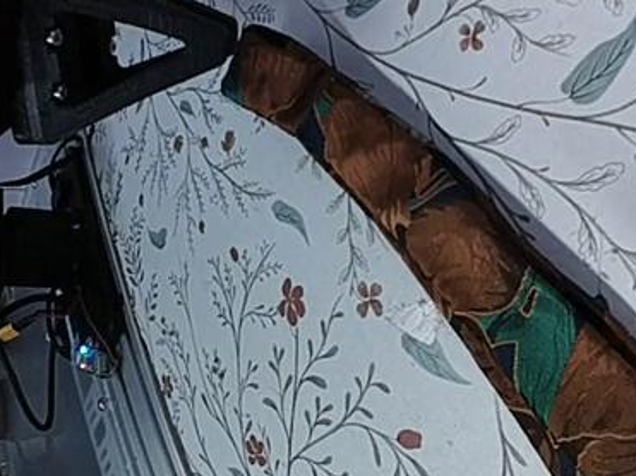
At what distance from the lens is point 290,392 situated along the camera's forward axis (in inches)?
9.87

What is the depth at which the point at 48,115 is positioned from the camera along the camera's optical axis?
0.201 meters

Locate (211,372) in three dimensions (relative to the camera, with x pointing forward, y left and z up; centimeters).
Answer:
(29.8, 5.6, -7.1)

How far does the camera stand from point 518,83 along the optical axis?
17.6 cm

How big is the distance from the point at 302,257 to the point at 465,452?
0.355 feet

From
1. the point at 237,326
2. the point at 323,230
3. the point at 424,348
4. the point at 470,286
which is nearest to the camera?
the point at 470,286

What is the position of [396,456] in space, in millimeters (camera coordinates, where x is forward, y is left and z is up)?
(203, -29, -80)

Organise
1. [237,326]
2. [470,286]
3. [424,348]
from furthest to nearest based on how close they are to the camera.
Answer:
[237,326] → [424,348] → [470,286]

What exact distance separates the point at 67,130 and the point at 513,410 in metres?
0.185

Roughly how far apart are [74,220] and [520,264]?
370 millimetres

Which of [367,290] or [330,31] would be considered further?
[330,31]

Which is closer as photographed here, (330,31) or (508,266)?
(508,266)

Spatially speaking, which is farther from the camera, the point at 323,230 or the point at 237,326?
the point at 237,326

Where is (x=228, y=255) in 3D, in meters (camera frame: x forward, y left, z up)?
(0.293, 0.045, -0.009)

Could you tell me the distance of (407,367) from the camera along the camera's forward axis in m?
0.204

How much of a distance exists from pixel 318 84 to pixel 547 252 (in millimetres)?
112

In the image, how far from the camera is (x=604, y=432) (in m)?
0.135

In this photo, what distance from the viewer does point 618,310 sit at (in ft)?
0.484

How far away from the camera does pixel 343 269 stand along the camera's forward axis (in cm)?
23.1

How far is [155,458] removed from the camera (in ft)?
1.131

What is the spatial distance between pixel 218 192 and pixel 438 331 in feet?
0.510

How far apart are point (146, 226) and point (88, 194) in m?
0.119

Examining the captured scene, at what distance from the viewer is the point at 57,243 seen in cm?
41.6
